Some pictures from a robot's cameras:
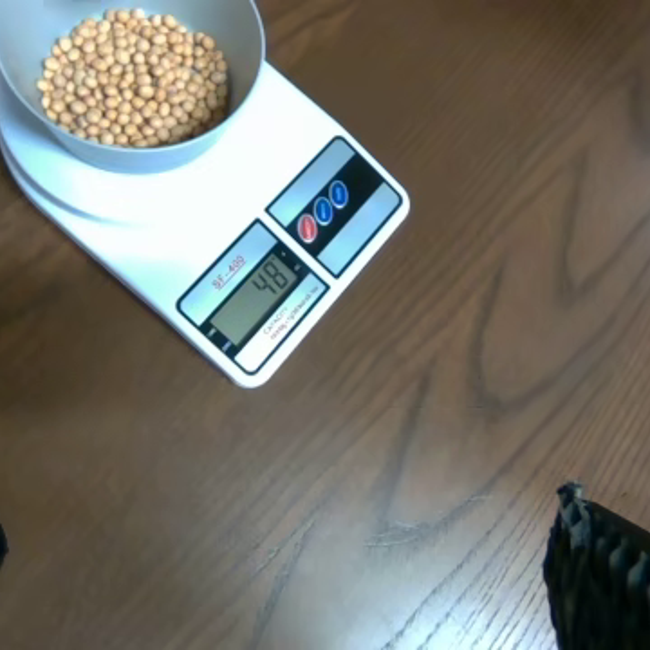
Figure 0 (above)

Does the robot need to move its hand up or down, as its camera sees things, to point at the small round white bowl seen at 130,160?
up
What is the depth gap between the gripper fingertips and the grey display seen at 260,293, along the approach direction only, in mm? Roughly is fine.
about 218 mm
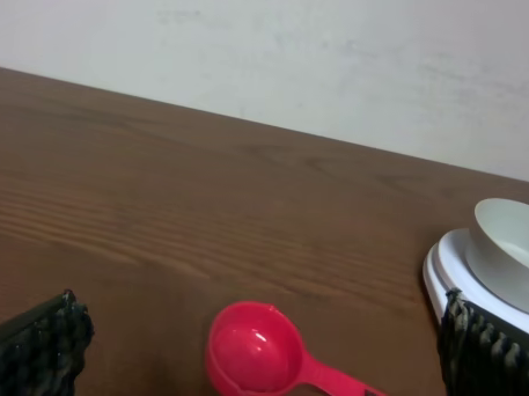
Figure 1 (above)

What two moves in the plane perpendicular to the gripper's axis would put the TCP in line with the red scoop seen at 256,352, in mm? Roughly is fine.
left by 8 mm, down by 147 mm
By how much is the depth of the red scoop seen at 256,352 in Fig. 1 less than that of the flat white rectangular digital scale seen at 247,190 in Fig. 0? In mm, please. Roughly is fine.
57 mm
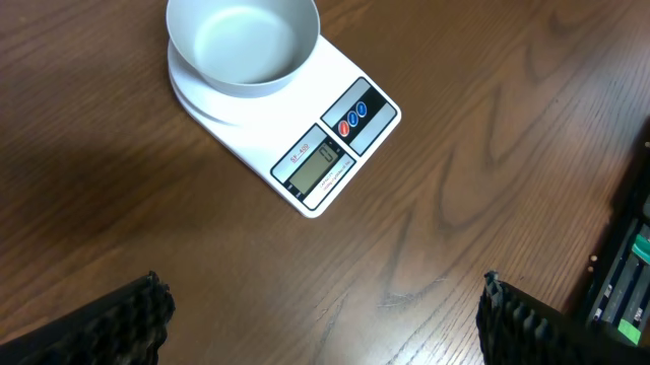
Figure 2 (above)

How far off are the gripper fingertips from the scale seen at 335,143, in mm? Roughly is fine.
about 238 mm
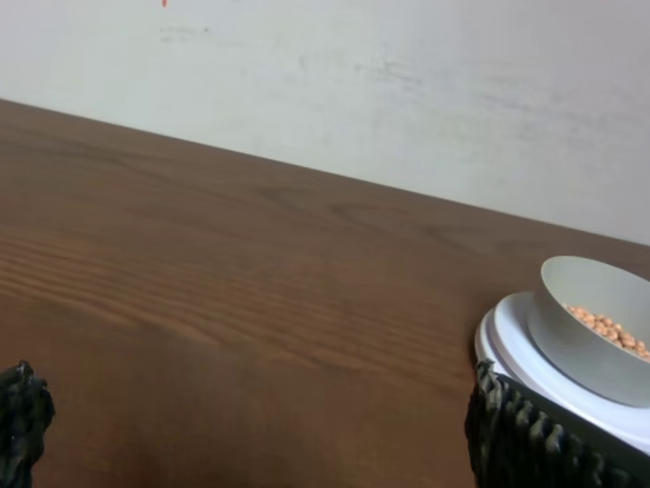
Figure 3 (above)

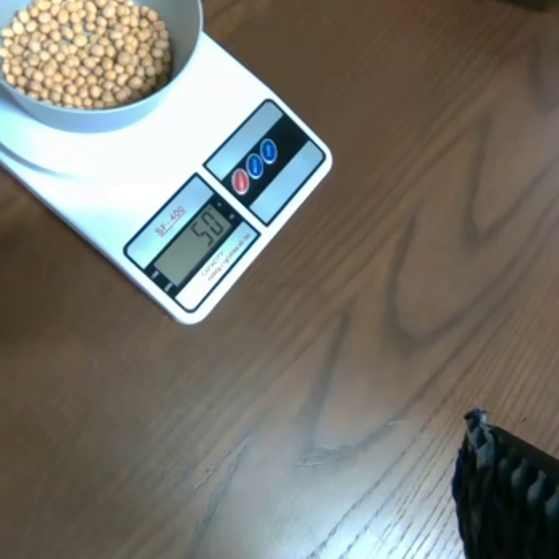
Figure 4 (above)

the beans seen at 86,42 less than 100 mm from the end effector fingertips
no
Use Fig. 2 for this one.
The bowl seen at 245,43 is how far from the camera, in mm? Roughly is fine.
about 304 mm
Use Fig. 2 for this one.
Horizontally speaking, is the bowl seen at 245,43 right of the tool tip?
no
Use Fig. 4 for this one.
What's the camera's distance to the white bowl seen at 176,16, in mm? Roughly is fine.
about 295 mm
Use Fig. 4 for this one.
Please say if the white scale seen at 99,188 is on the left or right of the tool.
left
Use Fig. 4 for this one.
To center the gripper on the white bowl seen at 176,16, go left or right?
left
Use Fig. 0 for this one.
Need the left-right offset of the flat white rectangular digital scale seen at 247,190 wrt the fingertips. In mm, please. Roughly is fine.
left by 16 mm
